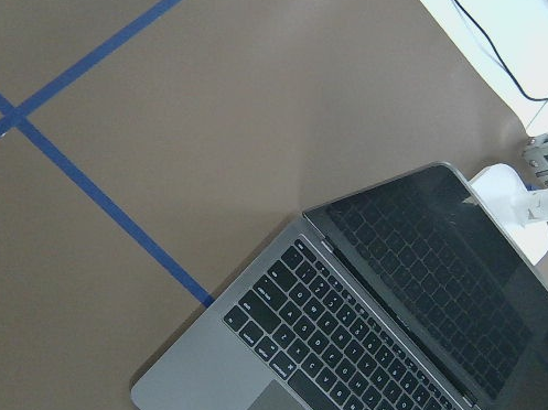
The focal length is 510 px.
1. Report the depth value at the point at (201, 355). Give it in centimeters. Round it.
43
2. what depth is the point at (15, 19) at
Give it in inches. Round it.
17
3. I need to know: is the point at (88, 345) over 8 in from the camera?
yes
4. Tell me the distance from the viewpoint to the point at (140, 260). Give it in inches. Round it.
17
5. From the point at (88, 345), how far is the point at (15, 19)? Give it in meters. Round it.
0.27
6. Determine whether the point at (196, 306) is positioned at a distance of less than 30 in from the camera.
yes
